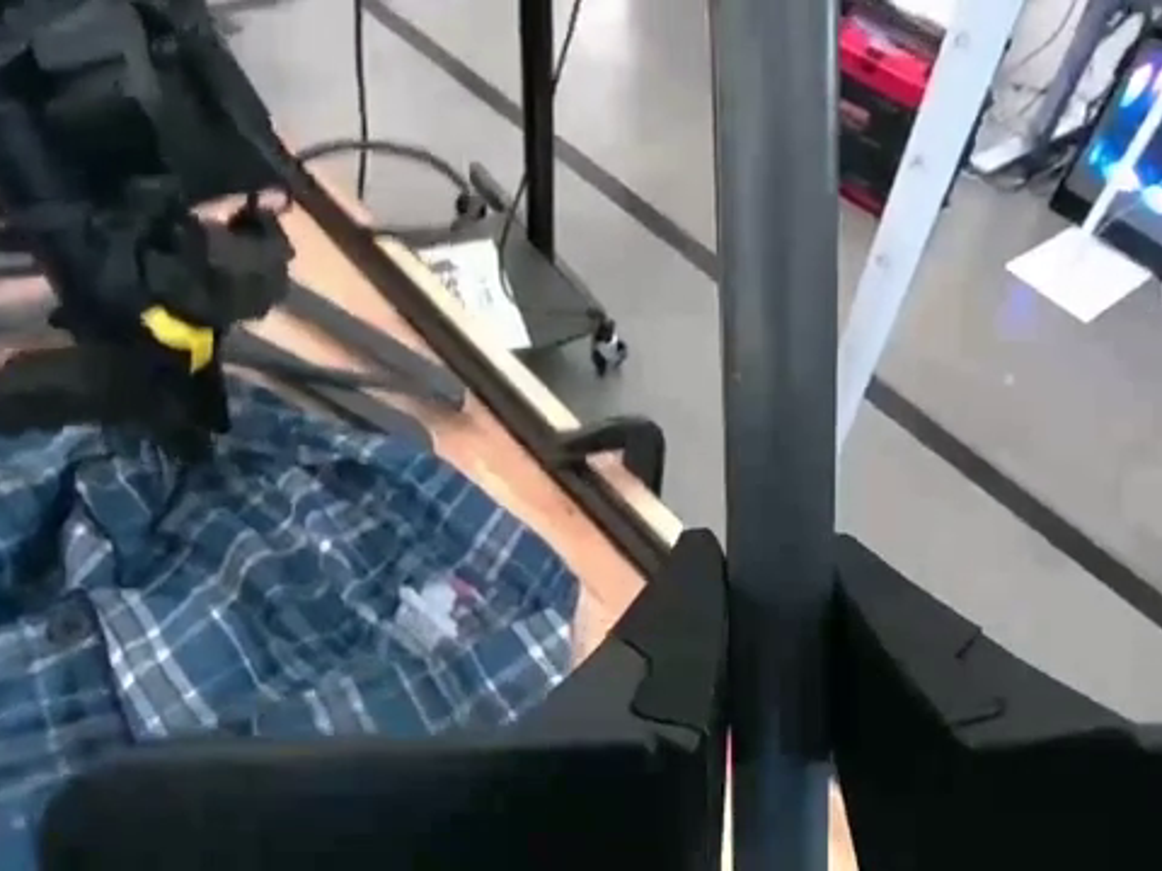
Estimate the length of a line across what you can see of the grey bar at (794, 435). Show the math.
Physical span ≈ 1.1 cm
Endpoints: (727, 435), (833, 435)
Span in pixels = 833 - 727 = 106 px
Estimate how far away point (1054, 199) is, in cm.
217.1
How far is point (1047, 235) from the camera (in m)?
2.095
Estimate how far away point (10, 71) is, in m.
0.322
